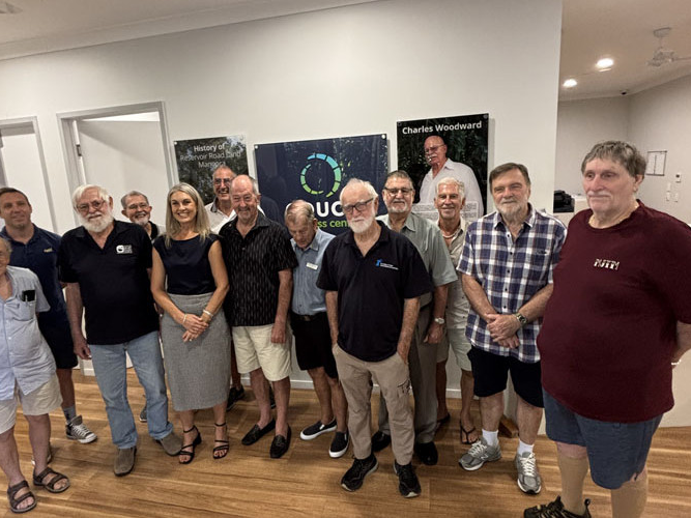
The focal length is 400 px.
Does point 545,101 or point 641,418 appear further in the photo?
point 545,101

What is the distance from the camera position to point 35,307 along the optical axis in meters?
2.26

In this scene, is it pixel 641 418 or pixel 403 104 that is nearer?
pixel 641 418

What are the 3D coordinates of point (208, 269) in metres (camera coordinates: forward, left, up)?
(2.35, 0.81, -0.06)

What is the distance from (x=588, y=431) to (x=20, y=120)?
4.69m

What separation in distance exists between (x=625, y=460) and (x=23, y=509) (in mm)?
2991

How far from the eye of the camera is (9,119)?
11.4 ft

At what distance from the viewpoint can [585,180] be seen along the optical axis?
5.18 feet

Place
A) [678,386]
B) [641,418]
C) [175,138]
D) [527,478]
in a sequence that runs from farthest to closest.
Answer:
[175,138] > [678,386] > [527,478] > [641,418]

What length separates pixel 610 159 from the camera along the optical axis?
4.86ft

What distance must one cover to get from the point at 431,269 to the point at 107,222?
1.90m

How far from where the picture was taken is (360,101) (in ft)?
9.66

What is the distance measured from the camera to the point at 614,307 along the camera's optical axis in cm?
147

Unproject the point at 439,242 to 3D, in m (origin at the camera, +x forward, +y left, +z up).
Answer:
(2.26, -0.52, 0.09)

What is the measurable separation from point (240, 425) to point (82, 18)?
10.7 feet

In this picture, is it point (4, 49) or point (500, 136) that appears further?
point (4, 49)

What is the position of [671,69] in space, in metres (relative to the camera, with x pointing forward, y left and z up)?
(5.85, -4.57, 2.66)

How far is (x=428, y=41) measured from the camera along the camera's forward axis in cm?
278

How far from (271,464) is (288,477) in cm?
17

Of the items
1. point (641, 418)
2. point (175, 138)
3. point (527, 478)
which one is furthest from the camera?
point (175, 138)

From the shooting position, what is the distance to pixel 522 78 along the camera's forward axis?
2.72 metres

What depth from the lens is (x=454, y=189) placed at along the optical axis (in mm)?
2403

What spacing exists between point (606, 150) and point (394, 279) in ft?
3.24
